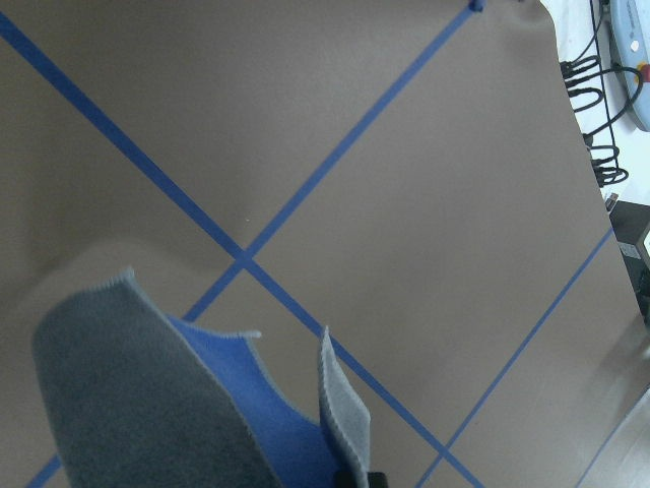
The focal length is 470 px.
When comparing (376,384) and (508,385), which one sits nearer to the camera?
(376,384)

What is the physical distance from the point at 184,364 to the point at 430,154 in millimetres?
337

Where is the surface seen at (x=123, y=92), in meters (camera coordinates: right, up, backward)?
(-0.134, 0.102, -0.312)

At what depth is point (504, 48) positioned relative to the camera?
0.479m

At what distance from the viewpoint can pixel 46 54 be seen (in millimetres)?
286

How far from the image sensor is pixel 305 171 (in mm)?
397

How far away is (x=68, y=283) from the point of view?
1.065 ft

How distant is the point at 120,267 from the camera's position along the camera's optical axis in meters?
0.340

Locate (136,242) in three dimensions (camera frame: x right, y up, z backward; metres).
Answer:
(-0.136, 0.003, -0.341)

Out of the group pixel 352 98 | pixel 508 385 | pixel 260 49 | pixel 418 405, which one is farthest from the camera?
pixel 508 385

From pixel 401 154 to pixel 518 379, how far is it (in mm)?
390

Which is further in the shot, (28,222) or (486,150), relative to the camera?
(486,150)

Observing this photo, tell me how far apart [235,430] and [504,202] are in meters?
0.452

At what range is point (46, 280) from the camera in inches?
12.47

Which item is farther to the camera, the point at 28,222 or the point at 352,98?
the point at 352,98

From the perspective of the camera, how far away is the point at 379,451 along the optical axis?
1.758 ft

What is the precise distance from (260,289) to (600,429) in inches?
29.52

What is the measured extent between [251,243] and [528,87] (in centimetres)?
35.2

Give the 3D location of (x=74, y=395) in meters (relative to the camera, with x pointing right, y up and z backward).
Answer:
(-0.113, -0.068, -0.213)

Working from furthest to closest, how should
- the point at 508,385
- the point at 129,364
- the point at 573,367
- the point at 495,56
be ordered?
the point at 573,367 → the point at 508,385 → the point at 495,56 → the point at 129,364

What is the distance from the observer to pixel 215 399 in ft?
0.613

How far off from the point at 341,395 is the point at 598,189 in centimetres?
58.4

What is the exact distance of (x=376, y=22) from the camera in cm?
39.7
